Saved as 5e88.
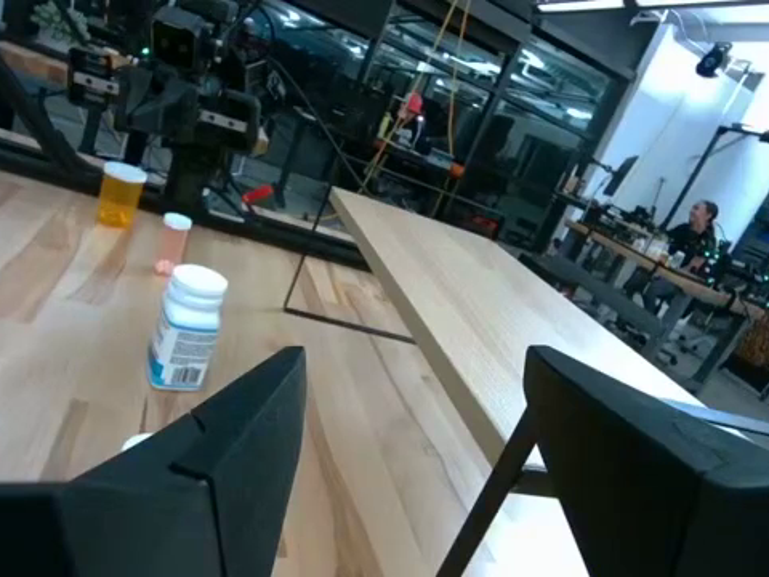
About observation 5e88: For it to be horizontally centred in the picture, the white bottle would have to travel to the right.
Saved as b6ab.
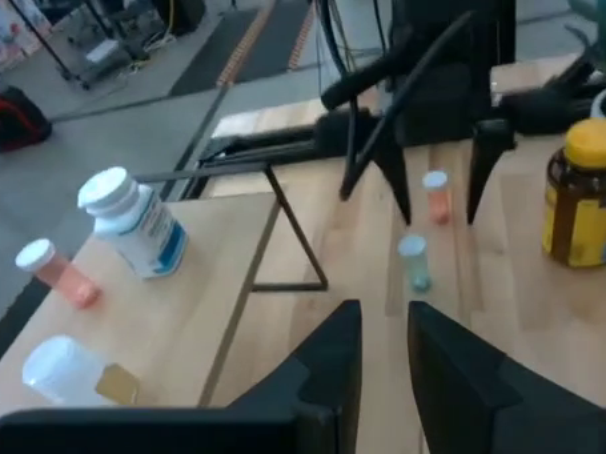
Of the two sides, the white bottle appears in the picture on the left.
